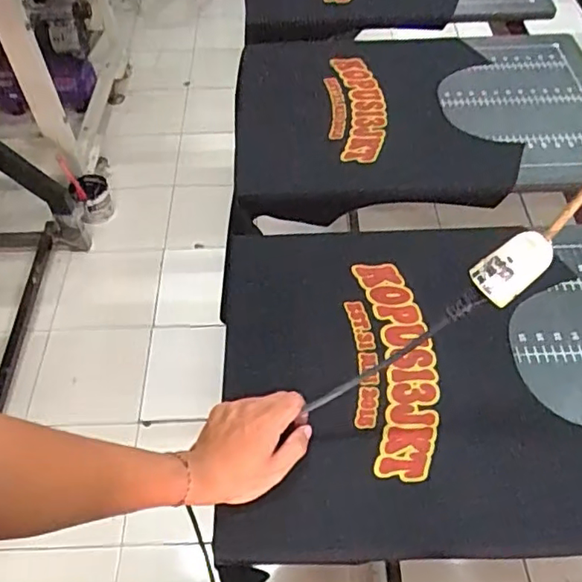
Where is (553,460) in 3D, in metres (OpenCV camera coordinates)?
(0.262, 0.169, 0.578)

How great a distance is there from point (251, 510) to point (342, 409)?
14.3cm

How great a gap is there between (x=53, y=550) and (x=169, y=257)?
0.986 metres

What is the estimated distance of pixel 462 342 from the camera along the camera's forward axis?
26.44 inches

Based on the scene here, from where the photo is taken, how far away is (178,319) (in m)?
1.909

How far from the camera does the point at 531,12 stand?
1163 mm

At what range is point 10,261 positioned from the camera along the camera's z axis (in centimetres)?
203.3

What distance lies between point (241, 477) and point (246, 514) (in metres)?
0.037

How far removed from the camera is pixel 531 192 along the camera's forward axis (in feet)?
2.755

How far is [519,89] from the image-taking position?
967 mm

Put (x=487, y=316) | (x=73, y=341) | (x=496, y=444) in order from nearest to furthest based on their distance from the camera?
(x=496, y=444), (x=487, y=316), (x=73, y=341)

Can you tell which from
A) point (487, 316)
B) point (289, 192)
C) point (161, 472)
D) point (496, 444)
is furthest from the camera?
point (289, 192)

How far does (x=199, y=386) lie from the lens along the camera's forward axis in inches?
74.13

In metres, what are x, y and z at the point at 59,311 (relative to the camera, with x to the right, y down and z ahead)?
(-0.794, 0.070, 1.989)

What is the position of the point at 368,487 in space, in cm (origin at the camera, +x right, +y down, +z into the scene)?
(7.6, 19.3, 56.9)

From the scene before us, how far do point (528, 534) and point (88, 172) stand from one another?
2033 millimetres

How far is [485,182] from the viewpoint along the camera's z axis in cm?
85.3

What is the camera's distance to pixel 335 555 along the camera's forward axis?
0.537 m

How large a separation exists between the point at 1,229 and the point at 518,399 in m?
2.052

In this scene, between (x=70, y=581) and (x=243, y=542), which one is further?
(x=70, y=581)

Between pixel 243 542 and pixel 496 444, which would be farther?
pixel 496 444

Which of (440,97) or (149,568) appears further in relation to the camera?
(149,568)

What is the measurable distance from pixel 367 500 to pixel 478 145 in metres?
0.580
